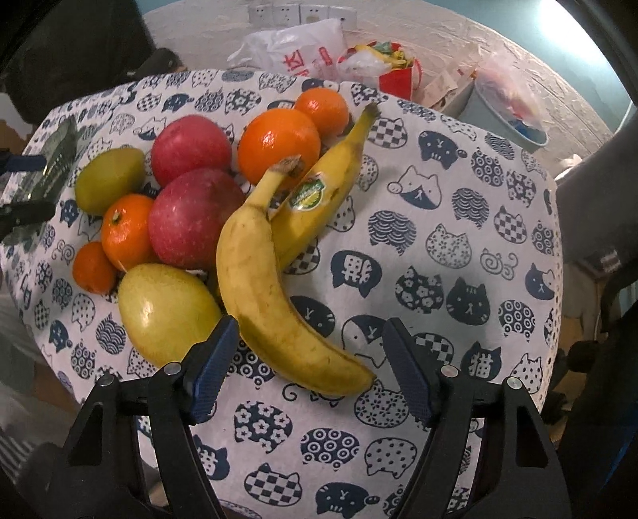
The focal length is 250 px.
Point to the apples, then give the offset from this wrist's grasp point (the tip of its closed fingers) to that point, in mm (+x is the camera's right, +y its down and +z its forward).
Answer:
(191,220), offset (-68, -58, -1)

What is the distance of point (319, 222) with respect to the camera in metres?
0.16

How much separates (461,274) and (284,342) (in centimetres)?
14.6

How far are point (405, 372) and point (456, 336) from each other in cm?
10.6

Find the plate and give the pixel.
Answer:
(56, 160)

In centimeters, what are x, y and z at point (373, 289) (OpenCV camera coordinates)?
(4.8, 2.3, 17.6)

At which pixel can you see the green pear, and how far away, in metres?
(108, 180), 0.154 metres

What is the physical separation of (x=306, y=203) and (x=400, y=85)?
49.8 cm

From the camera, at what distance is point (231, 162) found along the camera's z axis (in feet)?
0.69

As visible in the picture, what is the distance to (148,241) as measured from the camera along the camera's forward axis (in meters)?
0.15

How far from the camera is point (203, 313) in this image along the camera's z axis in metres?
0.13

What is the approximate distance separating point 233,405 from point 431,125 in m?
0.28

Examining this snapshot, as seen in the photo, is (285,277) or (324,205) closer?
(324,205)

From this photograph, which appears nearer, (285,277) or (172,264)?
(172,264)

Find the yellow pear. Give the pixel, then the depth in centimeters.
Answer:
[164,308], 11.7 centimeters

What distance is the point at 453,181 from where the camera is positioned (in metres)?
0.19

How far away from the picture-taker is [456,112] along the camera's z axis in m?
0.48

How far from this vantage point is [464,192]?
0.605ft

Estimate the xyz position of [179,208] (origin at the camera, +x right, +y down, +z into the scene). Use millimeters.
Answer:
(-76, -29, 128)

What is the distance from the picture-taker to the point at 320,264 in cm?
18.2

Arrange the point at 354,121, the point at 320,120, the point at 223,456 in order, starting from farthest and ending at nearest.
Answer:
the point at 354,121, the point at 320,120, the point at 223,456
